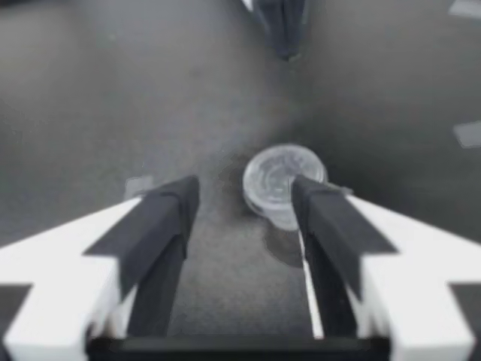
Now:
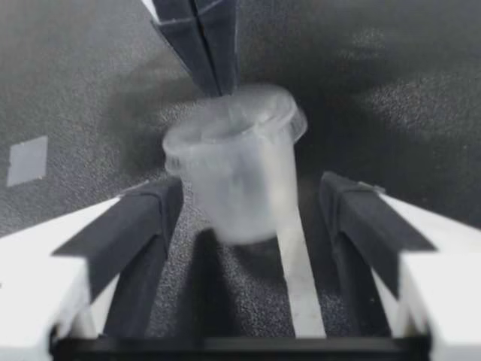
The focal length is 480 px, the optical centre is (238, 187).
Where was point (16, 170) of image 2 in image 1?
[131, 195]
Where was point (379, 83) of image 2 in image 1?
[369, 166]
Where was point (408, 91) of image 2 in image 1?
[386, 172]
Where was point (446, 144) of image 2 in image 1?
[406, 204]
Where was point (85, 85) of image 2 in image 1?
[180, 148]
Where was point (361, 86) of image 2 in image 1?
[359, 167]
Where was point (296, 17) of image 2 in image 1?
[321, 122]
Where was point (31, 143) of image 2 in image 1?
[141, 180]
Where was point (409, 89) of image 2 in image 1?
[387, 171]
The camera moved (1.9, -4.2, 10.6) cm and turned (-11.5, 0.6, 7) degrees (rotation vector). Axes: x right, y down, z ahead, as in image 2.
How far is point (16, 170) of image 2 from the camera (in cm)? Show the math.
In image 1: (131, 195)
Lens distortion: small
With the camera's turn undone = (131, 195) rotated by (11.5, -0.6, -7) degrees = (120, 111)
Disparity in x = 120 − 16 = 104 px
Pixels from centre = 120 − 238 = -118 px
Depth = (focal length × move right − pixels from centre × move ahead) / disparity = (480 × 1.9 − (-118) × 10.6) / 104 = (912 − (-1250.8)) / 104 = 2162.8 / 104 = 20.8 cm
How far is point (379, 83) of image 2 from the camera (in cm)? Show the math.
In image 1: (369, 166)
Lens distortion: small
With the camera's turn undone = (369, 166) rotated by (11.5, -0.6, -7) degrees = (358, 51)
Disparity in y = 51 − 83 = -32 px
Pixels from centre = 51 − 187 = -136 px
Depth = (focal length × move down − pixels from centre × move ahead) / disparity = (480 × (-4.2) − (-136) × 10.6) / (-32) = (-2016 − (-1441.6)) / (-32) = -574.4 / (-32) = 17.9 cm
